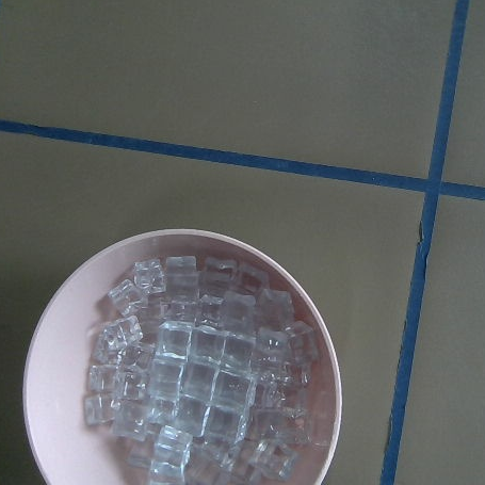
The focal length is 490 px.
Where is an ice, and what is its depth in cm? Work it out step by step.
Position in the image: (149, 276)
Edges: (146, 260), (152, 293)
Apparent span = √((152 - 146)² + (293 - 260)²) = 34 px
True span ≈ 2.4 cm
Depth = focal length × true span / apparent span = 490 × 2.4 / 34 = 34.6 cm
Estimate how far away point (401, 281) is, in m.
0.387
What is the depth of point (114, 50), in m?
0.429
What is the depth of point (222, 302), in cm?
35.2
